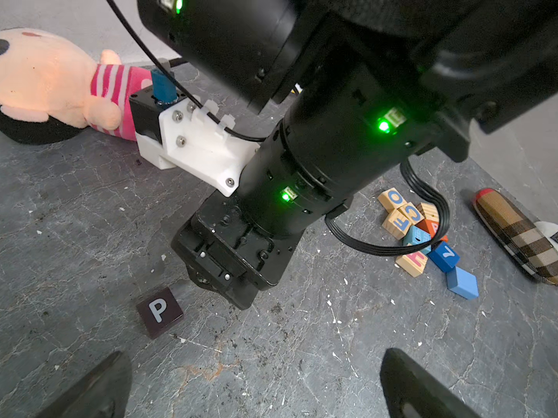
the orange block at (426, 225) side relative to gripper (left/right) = right
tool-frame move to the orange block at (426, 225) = right by 9.7 inches, down by 3.4 inches, forward by 10.7 inches
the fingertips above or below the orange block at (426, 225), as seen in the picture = below
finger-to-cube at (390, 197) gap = 14.2 inches
